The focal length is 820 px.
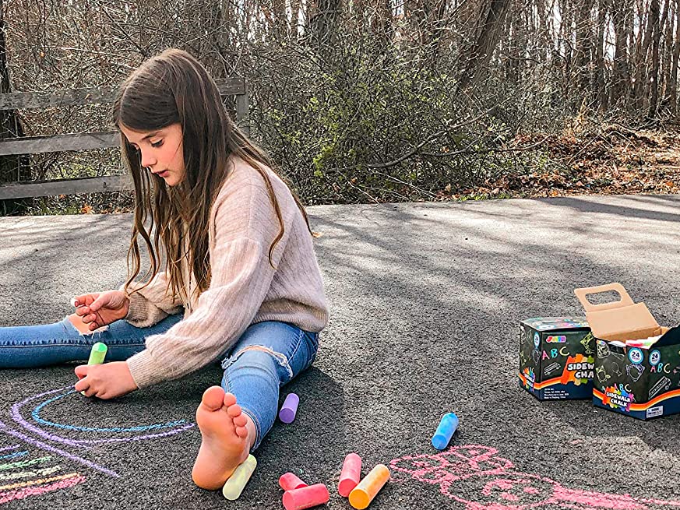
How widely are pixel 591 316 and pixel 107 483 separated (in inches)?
64.3

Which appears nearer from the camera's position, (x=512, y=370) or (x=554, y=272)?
(x=512, y=370)

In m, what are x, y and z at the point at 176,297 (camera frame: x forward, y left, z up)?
(3.01, 0.61, -0.16)

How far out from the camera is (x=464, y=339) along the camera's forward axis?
3602mm

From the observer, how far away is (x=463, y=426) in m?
2.54

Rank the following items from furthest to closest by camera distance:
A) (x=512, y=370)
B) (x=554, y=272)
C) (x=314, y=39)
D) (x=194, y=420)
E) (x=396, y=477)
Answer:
1. (x=314, y=39)
2. (x=554, y=272)
3. (x=512, y=370)
4. (x=194, y=420)
5. (x=396, y=477)

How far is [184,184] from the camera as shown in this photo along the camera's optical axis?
2751mm

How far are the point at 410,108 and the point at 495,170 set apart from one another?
54.8 inches

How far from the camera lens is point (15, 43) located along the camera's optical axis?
37.4 feet

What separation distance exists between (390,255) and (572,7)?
32.1 ft

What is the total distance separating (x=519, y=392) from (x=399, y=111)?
7.20m

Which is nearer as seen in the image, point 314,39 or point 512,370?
point 512,370

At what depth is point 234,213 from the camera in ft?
8.56

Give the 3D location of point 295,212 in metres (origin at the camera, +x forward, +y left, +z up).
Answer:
(2.85, 0.16, 0.15)

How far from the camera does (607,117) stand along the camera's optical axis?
43.6 ft

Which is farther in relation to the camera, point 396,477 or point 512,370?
point 512,370

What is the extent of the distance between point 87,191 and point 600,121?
7.74 metres

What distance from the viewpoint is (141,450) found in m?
2.29

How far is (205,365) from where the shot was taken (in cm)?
252

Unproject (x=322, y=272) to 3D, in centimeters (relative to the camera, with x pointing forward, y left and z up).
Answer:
(521, 11, -12)

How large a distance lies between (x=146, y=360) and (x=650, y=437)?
152 cm

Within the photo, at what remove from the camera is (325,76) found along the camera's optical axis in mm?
9701

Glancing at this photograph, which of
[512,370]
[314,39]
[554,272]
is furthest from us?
[314,39]
